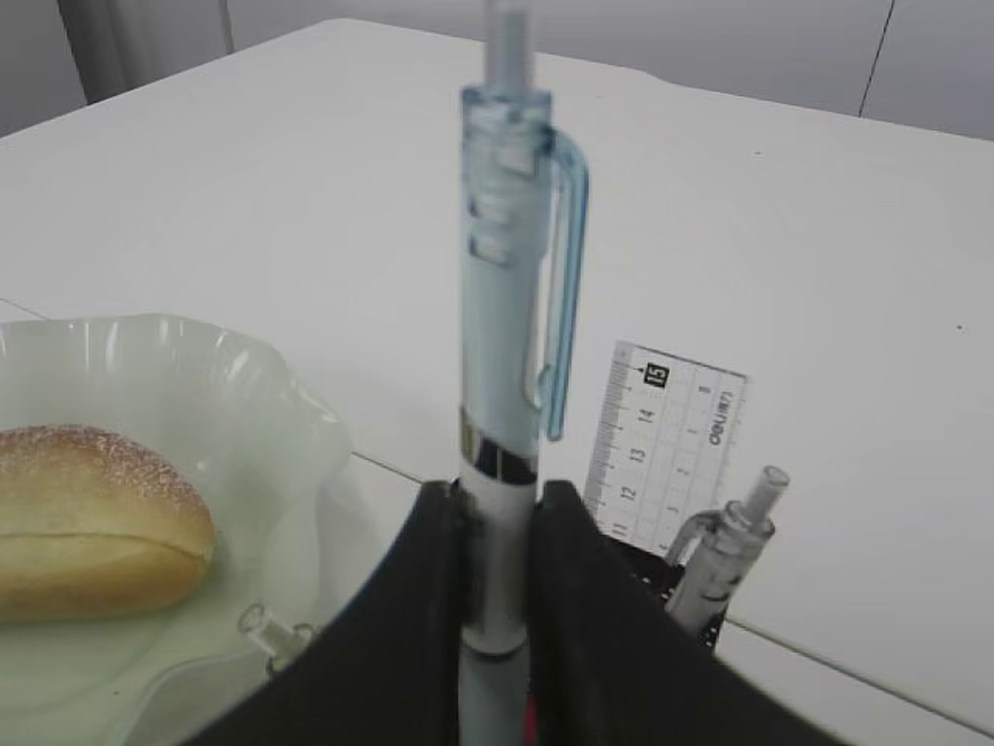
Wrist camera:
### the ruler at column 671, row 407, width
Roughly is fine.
3 centimeters

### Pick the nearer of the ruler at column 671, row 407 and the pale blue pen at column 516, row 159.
the pale blue pen

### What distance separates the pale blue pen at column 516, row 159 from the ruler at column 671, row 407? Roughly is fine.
9 centimeters

